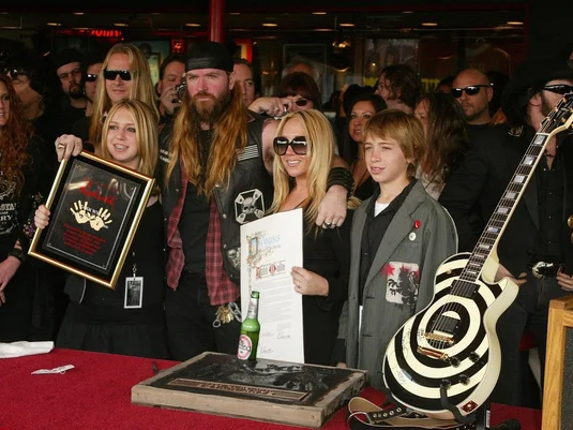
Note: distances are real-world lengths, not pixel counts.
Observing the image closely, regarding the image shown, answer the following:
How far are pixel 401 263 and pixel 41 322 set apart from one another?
2.49m

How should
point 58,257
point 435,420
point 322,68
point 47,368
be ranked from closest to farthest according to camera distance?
1. point 435,420
2. point 47,368
3. point 58,257
4. point 322,68

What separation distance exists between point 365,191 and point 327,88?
392cm

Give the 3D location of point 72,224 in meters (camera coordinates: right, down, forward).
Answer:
(-1.00, 0.05, 4.21)

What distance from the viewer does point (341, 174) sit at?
13.7ft

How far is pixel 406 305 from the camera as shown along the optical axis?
3781mm

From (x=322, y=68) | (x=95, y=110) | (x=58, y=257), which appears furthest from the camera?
(x=322, y=68)

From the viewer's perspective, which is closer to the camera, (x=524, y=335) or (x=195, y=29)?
(x=524, y=335)

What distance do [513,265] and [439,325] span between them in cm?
179

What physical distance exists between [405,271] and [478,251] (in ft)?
3.21

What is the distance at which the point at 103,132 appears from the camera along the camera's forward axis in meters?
4.54

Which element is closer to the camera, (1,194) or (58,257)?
(58,257)

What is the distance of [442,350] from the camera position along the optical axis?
8.69 feet

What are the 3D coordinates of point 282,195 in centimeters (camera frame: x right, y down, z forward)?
(-2, -9, 429)

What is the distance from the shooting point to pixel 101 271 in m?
4.15

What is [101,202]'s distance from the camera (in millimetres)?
4200

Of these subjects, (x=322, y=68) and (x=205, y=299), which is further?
(x=322, y=68)

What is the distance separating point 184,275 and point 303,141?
2.95 ft

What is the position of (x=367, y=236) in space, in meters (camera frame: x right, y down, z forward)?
(0.36, 0.09, 3.99)

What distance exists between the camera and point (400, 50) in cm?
936

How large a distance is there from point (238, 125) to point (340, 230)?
0.79 metres

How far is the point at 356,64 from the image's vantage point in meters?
9.49

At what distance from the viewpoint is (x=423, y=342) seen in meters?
2.72
